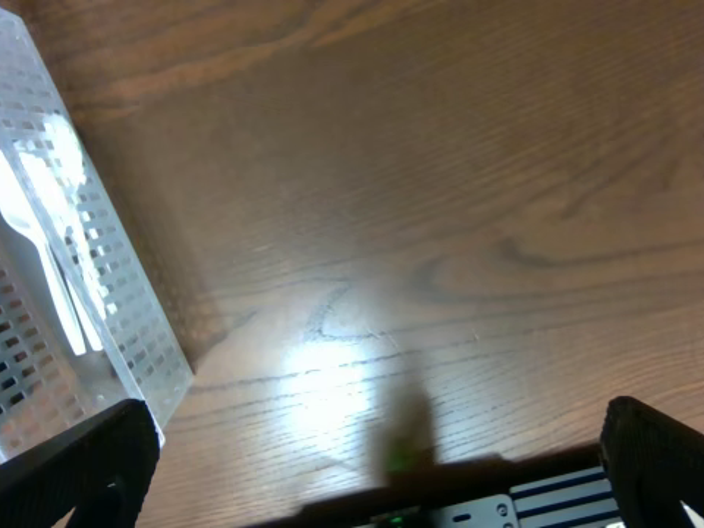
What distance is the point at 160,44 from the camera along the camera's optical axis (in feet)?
1.187

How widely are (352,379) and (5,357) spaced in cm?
27.3

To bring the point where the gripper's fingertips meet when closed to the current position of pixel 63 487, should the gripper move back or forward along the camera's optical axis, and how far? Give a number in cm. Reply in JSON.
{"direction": "back", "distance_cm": 2.2}

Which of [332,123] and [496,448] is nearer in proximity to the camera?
[332,123]

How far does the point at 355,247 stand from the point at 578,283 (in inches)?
7.16

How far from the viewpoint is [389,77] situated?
0.353 meters

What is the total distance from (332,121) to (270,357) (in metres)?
0.203

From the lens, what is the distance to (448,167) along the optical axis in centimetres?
36.4

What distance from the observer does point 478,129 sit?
14.00 inches

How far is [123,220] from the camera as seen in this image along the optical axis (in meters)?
0.395

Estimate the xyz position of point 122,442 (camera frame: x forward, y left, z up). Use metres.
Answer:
(0.087, 0.041, -0.032)

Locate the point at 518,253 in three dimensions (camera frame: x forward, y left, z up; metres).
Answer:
(0.374, -0.133, 0.009)

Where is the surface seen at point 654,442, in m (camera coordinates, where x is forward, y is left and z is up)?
(0.079, -0.052, -0.031)

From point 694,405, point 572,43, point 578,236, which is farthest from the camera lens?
point 694,405

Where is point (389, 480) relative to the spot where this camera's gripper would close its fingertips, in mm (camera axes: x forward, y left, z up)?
(337, -31, -162)

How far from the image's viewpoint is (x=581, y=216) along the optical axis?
36.3 centimetres

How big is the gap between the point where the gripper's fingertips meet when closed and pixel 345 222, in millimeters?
294

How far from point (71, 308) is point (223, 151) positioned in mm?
186

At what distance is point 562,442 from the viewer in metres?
0.409

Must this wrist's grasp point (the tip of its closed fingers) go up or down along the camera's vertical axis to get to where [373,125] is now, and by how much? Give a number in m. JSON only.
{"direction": "up", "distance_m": 0.140}

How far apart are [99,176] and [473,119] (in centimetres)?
29.9

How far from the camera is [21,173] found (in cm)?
30.1

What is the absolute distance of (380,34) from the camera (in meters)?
0.346

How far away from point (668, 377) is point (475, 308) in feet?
0.570

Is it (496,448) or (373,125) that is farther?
(496,448)

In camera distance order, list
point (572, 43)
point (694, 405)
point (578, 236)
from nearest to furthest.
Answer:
point (572, 43) < point (578, 236) < point (694, 405)

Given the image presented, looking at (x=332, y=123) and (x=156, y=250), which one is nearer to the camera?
(x=332, y=123)
